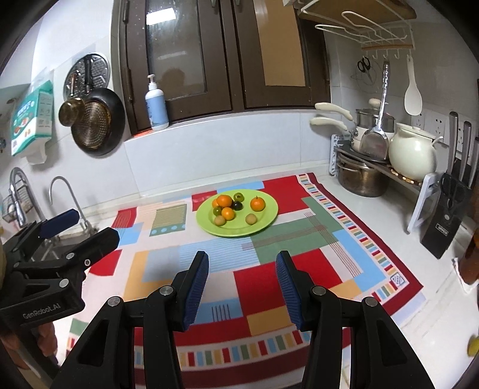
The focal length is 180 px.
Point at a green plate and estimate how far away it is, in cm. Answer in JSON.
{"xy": [236, 227], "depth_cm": 45.5}
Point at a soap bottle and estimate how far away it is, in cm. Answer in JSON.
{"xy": [155, 96], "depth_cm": 43.6}
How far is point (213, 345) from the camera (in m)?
0.22
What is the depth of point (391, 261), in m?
0.29
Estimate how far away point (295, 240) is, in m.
0.40
